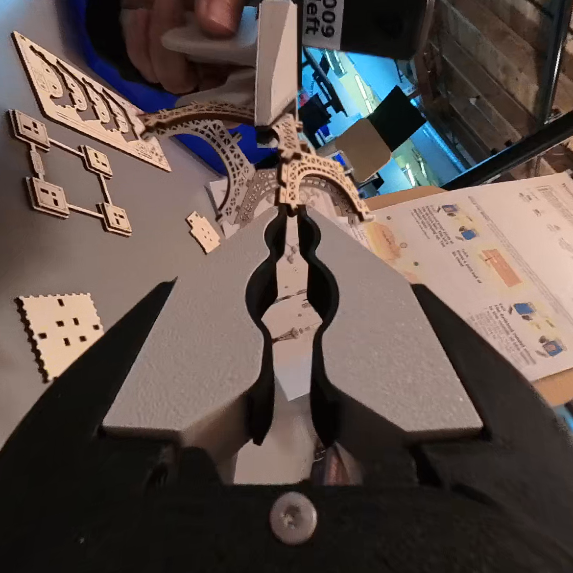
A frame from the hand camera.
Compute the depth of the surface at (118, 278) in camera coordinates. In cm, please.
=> About 28.6 cm
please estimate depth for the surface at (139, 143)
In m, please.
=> About 0.413 m
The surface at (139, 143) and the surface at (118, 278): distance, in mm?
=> About 200 mm
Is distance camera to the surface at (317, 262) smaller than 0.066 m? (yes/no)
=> No
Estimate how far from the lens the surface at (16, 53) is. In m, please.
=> About 0.300 m
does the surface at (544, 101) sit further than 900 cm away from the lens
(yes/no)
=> No
